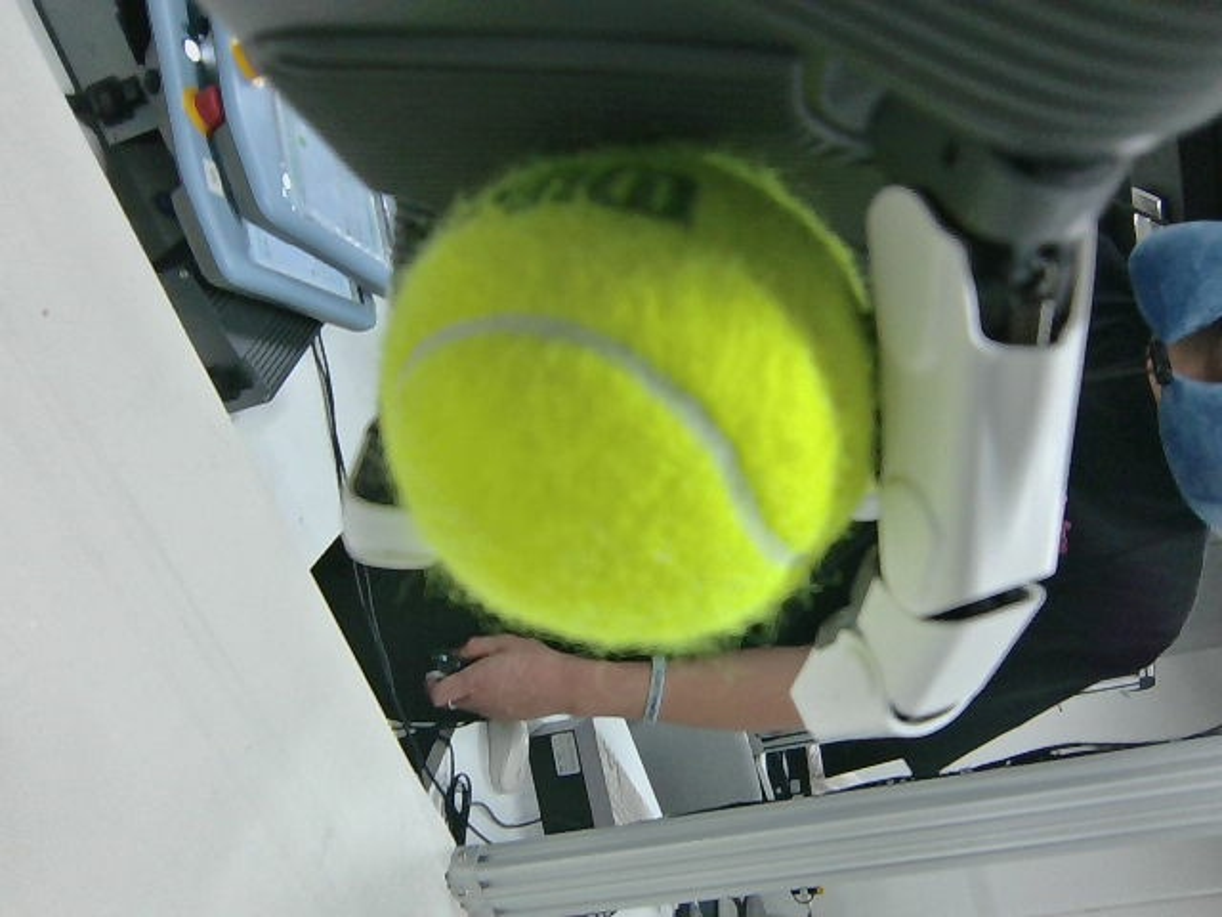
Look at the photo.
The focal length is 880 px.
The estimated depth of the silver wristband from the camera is 81.0cm.
